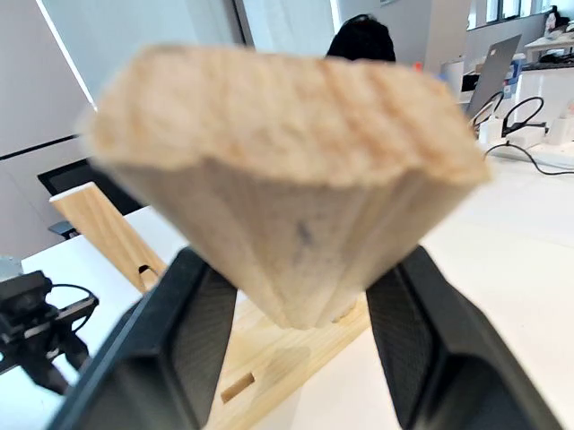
What's the depth of the spot at (76, 356) in this frame? Tell me briefly.
Answer:
The camera is 28.7 cm from the spot at (76, 356).
What's the depth of the spot at (175, 107) in this frame? Tell me briefly.
Answer:
The camera is 4.5 cm from the spot at (175, 107).
What's the depth of the spot at (59, 347) in this frame? Tell me briefly.
Answer:
The camera is 27.6 cm from the spot at (59, 347).
What's the depth of the spot at (304, 304) in this frame? Tell me briefly.
Answer:
The camera is 8.8 cm from the spot at (304, 304).
What's the depth of the spot at (498, 150) in this frame? Tell me briefly.
Answer:
The camera is 65.4 cm from the spot at (498, 150).
What's the depth of the spot at (18, 311) in this frame? Tell me briefly.
Answer:
The camera is 25.1 cm from the spot at (18, 311).
